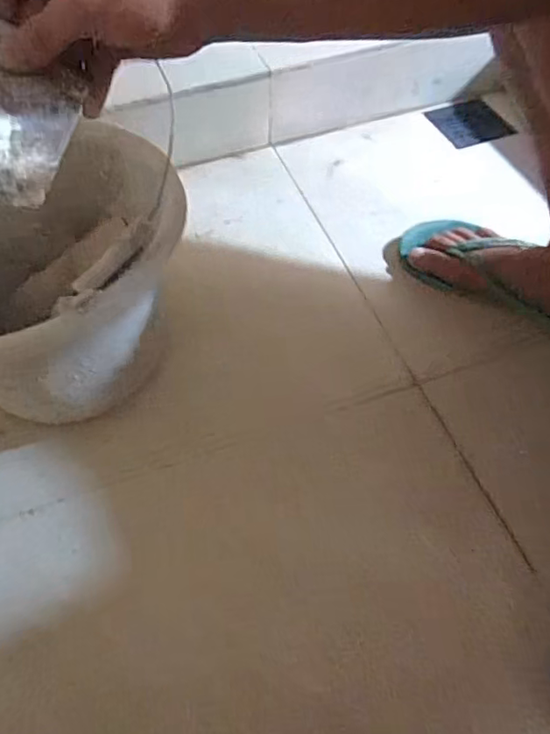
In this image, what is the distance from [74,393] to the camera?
0.49 meters

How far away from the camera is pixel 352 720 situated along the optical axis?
436 mm

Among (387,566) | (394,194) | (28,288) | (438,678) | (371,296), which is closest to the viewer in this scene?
(438,678)

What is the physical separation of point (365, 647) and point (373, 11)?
1.498 ft

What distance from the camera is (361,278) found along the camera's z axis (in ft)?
2.17

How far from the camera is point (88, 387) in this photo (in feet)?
1.64

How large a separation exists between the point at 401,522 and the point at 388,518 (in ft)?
0.04

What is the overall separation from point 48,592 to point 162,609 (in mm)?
100

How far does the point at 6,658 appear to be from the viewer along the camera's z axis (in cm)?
46.1

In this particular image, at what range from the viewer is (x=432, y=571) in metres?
0.50

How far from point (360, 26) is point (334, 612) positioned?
0.44 meters

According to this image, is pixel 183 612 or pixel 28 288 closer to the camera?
pixel 183 612

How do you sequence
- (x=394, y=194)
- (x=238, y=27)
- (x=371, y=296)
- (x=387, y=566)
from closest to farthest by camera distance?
(x=238, y=27) → (x=387, y=566) → (x=371, y=296) → (x=394, y=194)

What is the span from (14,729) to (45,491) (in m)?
0.18

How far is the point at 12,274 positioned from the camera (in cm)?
57.1

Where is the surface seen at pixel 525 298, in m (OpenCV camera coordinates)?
(0.270, -0.077, 0.623)

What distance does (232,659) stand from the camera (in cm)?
45.9

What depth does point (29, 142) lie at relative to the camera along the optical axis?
0.959ft

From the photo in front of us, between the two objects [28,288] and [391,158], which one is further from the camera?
[391,158]

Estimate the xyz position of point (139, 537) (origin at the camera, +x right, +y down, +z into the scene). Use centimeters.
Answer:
(-12.4, 15.3, 51.5)

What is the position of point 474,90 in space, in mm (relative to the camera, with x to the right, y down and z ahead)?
(303, -423, 844)

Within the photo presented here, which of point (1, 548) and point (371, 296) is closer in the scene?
point (1, 548)

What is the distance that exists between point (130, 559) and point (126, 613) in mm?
44
